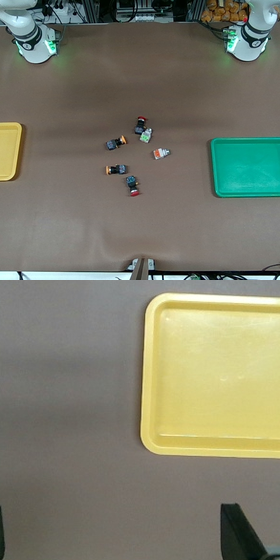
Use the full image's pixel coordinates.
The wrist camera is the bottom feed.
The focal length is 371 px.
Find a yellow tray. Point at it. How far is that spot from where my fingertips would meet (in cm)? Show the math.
Where the fingertips would meet: pixel (112, 511), depth ≈ 16.4 cm
Yellow tray: pixel (245, 376), depth ≈ 62.5 cm
Ahead = object depth - fingertip depth = 62.5 - 16.4 = 46.1 cm
Right of the fingertips ≈ 19.5 cm
Down from the fingertips ≈ -6.2 cm
Total distance = √(ahead² + right² + down²) = √(46.1² + 19.5² + (-6.2)²) = 50.4 cm
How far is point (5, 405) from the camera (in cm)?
63.0
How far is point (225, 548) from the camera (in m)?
0.142
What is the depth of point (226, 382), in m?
0.627
